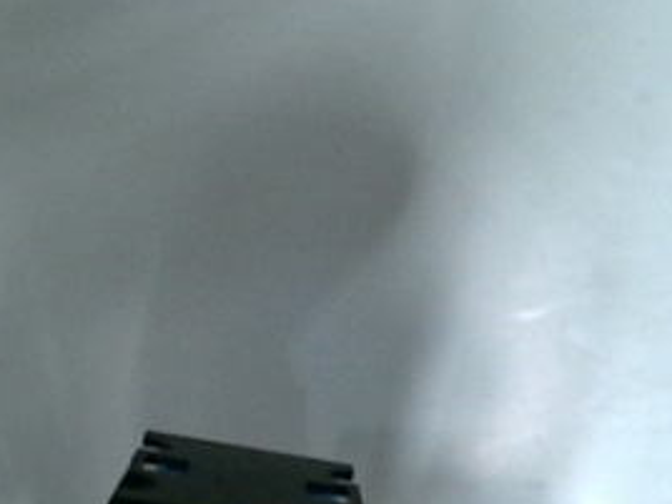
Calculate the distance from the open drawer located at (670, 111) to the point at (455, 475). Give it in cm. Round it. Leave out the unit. 10
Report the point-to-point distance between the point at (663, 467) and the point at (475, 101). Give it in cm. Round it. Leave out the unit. 10
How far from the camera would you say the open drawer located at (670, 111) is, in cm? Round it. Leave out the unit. 24
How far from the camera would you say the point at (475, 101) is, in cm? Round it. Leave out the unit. 24
